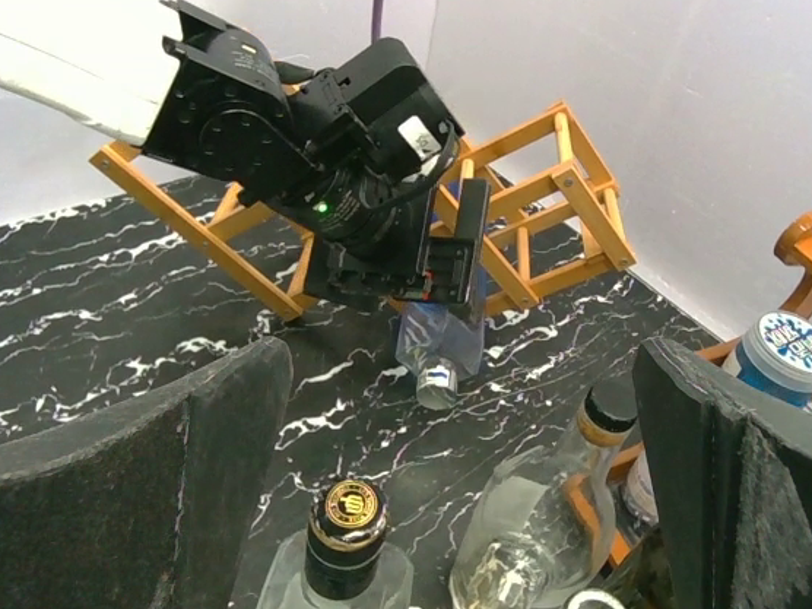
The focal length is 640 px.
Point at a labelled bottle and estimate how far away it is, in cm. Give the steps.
Position in the image: (532, 555)
Edges: (490, 479), (613, 529)
Size in the image = sqrt((613 - 490)^2 + (529 - 479)^2) = 133 px
Actual size: about 8.3 cm
Distance from the camera = focal length * actual size / size in the image = 640 * 8.3 / 133 = 39.9 cm
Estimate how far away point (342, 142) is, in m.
0.360
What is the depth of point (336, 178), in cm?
36.8
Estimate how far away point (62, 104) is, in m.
0.276
